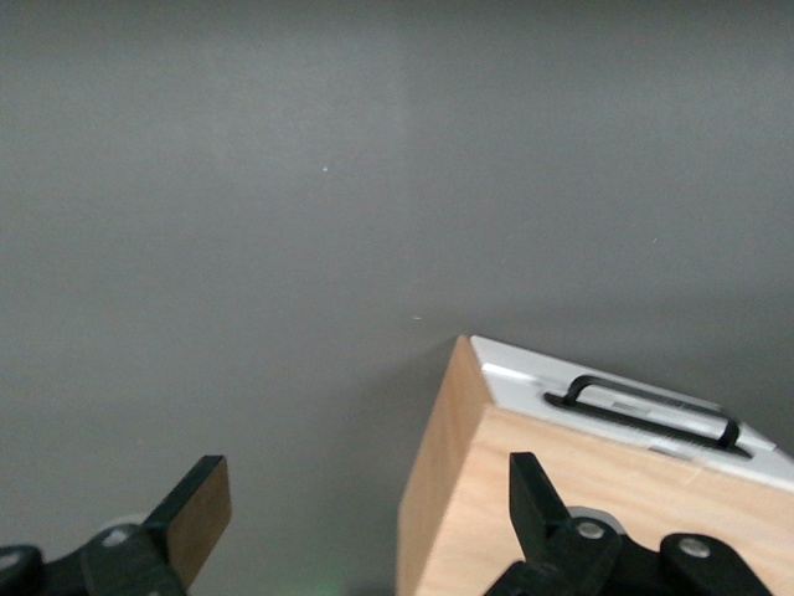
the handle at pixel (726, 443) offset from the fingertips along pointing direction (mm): 280
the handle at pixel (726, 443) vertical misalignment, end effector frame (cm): down 9.6
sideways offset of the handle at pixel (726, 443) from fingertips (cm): right 31.8
